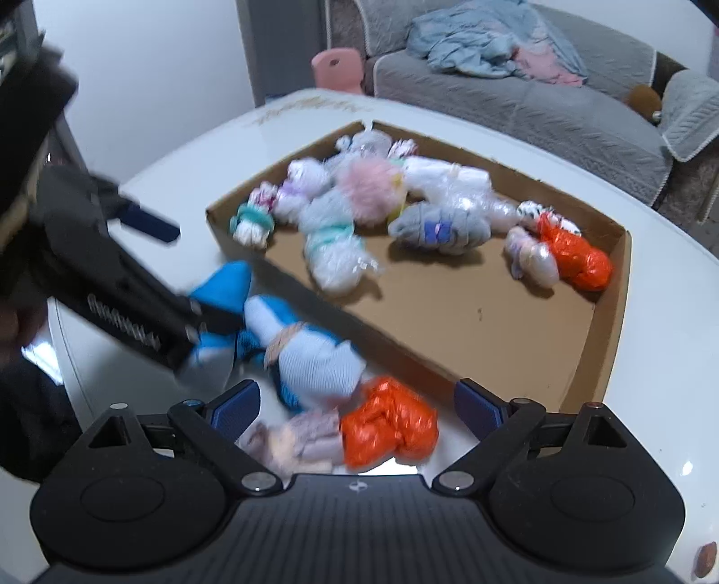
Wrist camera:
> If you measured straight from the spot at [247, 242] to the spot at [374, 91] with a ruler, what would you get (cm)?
Around 99.8 cm.
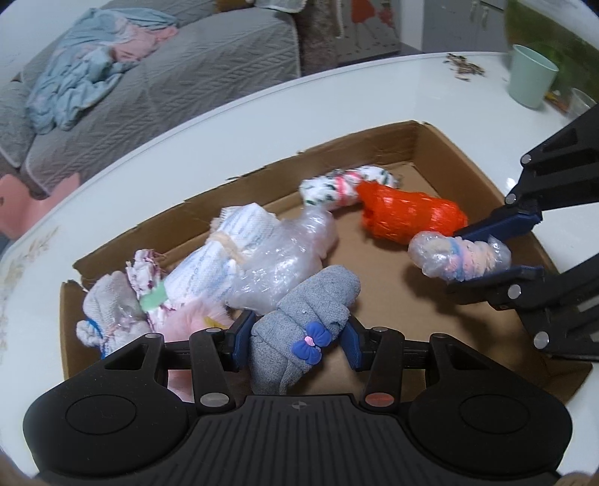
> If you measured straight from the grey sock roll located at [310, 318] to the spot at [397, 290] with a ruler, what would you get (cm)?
Around 8.0 cm.
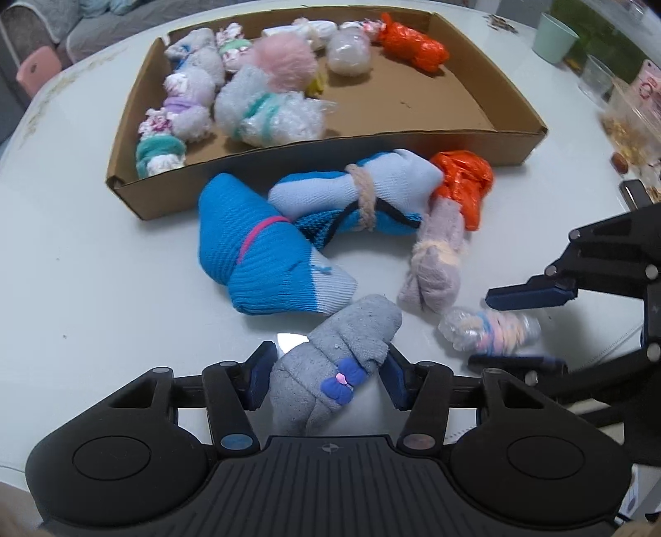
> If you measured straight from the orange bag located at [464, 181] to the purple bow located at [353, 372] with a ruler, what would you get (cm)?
Around 13.7 cm.
